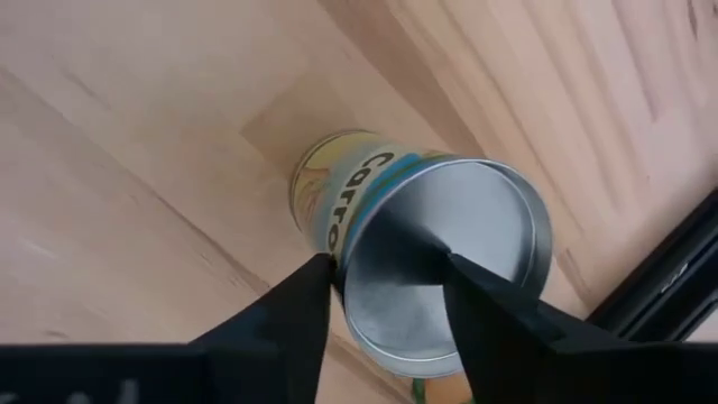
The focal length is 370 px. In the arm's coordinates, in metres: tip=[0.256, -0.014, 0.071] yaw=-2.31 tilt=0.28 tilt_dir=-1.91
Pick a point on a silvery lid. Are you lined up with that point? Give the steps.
Silvery lid: pixel (473, 222)
Spot straight below the gripper: (390, 266)
Offset right in the picture ≈ 0.024 m
Offset up in the picture ≈ 0.014 m
Picture right, in the arm's axes = (cos(yaw), sin(yaw)) = (cos(-2.31), sin(-2.31)) = (-0.674, -0.739)
Picture up, in the arm's axes = (-sin(yaw), cos(yaw)) = (0.739, -0.674)
Move = offset right × picture right + offset up × picture up = 0.024 × (-0.674, -0.739) + 0.014 × (0.739, -0.674) = (-0.006, -0.027) m
New position = tip + move = (0.256, -0.014) + (-0.006, -0.027) = (0.250, -0.041) m
Length of the move = √((-0.006)² + (-0.027)²) = 0.028 m
Lined up (within 0.02 m)? 0.028 ≥ 0.02, so no
